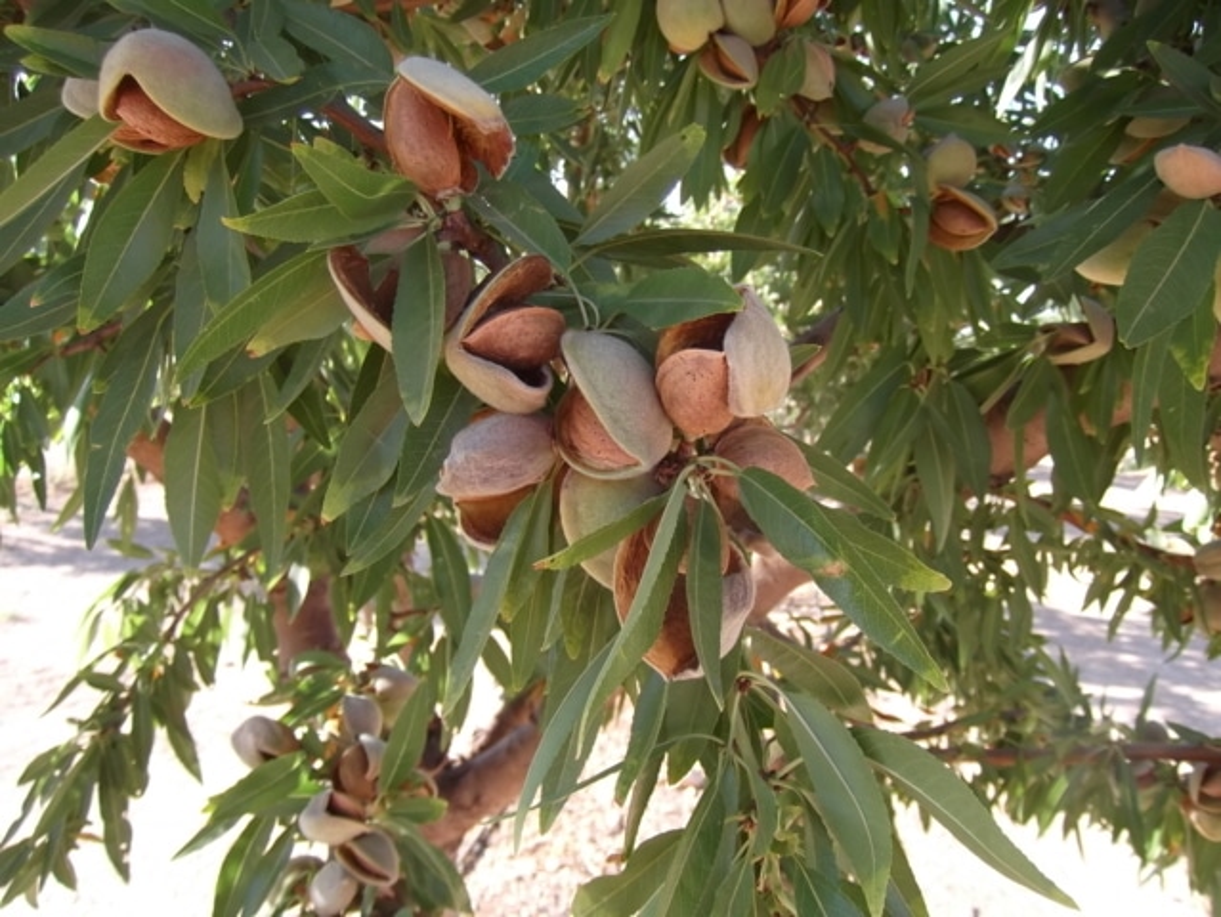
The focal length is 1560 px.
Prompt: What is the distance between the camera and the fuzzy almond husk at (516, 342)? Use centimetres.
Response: 41.9

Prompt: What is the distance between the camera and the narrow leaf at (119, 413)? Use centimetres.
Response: 52.2

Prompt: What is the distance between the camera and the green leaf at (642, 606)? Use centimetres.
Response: 39.1

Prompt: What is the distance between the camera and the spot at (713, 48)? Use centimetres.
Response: 67.7

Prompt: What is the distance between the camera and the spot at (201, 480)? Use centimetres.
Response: 55.2

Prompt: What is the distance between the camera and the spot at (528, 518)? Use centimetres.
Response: 44.2

